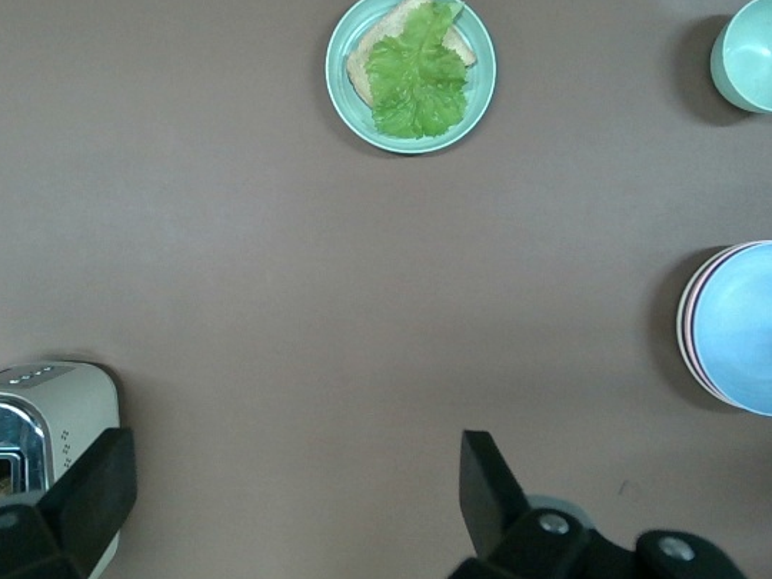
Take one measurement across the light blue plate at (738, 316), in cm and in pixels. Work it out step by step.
Actual size ≈ 17.4 cm
Edges: (739, 253), (739, 405)
Apparent size = 405 - 253 = 152 px
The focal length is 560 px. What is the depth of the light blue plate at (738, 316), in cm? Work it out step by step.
Depth = focal length × actual size / apparent size = 560 × 17.4 / 152 = 64.1 cm
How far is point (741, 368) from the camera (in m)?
0.65
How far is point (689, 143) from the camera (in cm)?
66.7
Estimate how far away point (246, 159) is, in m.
0.67
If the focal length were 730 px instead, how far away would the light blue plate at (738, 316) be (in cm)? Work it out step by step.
Depth = focal length × actual size / apparent size = 730 × 17.4 / 152 = 83.6 cm
